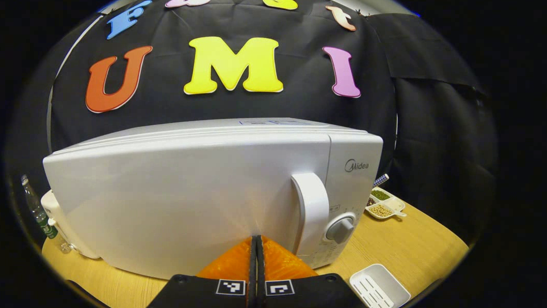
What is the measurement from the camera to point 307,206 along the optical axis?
0.11 meters

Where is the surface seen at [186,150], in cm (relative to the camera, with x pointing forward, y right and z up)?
(9.5, -5.6, 0.4)

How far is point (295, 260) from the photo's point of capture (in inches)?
3.54

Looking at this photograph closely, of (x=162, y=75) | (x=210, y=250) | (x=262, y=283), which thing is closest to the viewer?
(x=262, y=283)

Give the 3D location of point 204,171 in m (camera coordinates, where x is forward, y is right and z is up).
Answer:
(0.102, -0.046, -0.013)

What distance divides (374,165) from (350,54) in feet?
2.56

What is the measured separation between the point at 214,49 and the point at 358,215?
66.9 cm

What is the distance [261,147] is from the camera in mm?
110

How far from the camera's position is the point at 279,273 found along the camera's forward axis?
0.07 metres

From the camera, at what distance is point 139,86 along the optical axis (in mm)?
376

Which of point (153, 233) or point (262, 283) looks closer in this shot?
point (262, 283)

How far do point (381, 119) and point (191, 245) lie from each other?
2.823ft

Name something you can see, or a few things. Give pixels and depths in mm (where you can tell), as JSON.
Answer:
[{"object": "clear bottle", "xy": [36, 209]}, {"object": "microwave oven", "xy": [199, 194], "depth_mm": 104}, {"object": "white appliance", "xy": [60, 217]}]

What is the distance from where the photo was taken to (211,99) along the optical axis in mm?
500

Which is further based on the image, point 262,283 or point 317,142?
point 317,142

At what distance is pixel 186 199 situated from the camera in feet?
0.34

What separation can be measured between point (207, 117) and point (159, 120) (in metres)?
0.17

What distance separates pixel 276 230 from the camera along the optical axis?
13.3 centimetres
